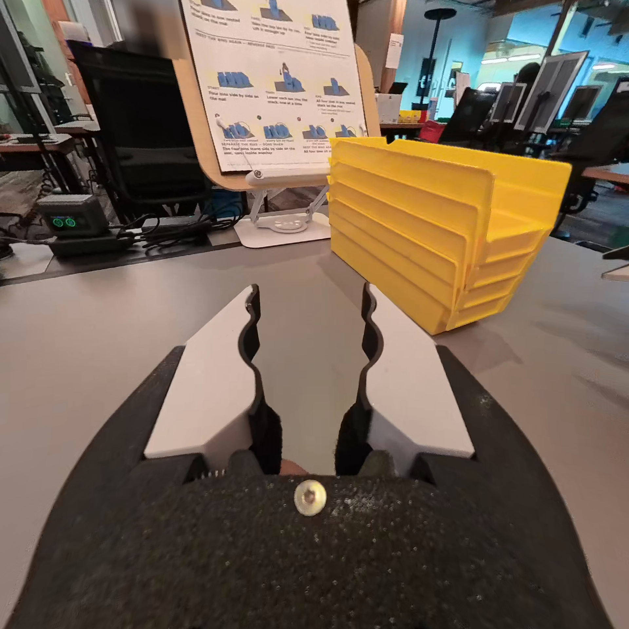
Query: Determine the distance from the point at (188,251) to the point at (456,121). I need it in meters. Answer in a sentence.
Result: The straight-line distance between the point at (188,251) and the point at (456,121) is 2.873 meters.
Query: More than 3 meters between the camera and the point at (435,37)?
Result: yes
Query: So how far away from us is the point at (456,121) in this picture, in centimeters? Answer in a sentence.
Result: The point at (456,121) sits 234.7 centimeters from the camera.
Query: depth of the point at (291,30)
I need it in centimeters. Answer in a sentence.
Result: Along the camera's viewing axis, the point at (291,30) is 42.3 centimeters out.
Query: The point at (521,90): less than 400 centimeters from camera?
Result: yes
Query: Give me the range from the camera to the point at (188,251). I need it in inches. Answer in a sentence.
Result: Measured from the camera, the point at (188,251) is 19.3 inches away.
